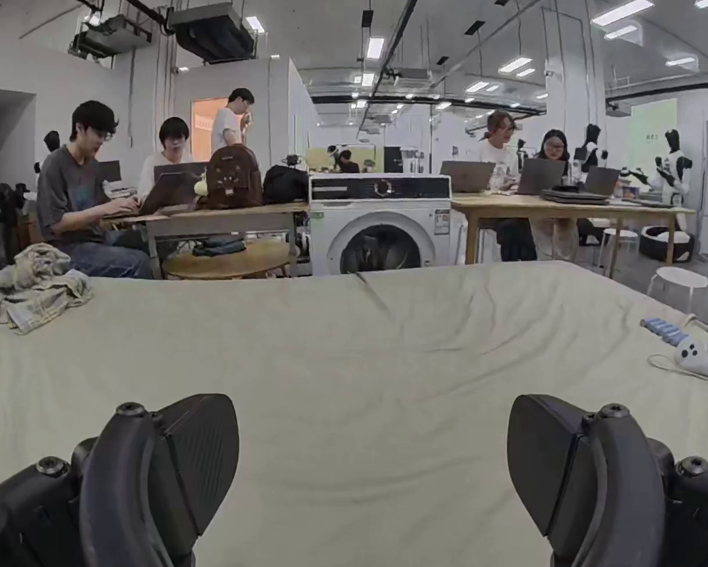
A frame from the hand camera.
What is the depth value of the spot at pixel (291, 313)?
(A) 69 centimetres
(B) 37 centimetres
A
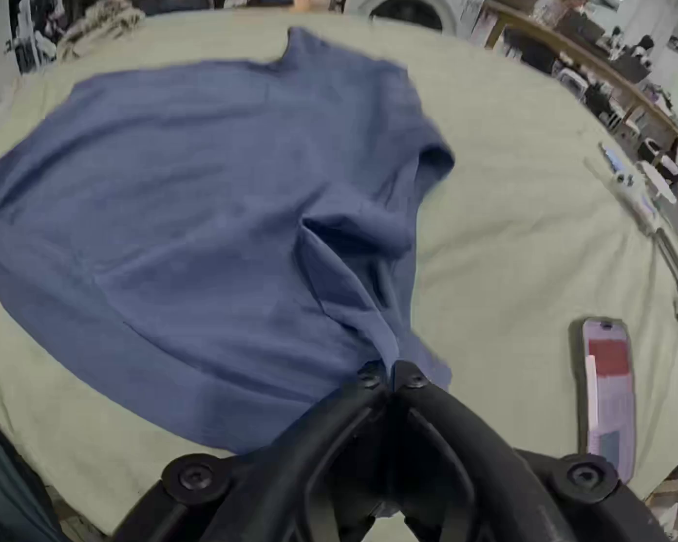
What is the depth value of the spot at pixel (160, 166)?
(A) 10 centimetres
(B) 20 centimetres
B
